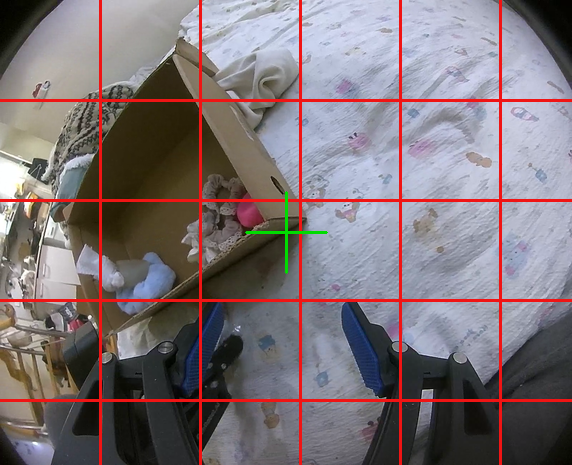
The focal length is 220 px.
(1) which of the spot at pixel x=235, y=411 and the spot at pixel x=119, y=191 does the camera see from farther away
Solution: the spot at pixel x=119, y=191
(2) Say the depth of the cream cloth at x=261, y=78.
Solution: 7.8 in
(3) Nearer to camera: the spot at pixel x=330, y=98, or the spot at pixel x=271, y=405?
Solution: the spot at pixel x=271, y=405
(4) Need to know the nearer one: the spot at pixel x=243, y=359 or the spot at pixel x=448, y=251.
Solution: the spot at pixel x=448, y=251
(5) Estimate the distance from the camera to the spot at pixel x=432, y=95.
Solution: 5.4 in
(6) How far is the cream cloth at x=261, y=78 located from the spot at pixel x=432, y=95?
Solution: 7.3 in
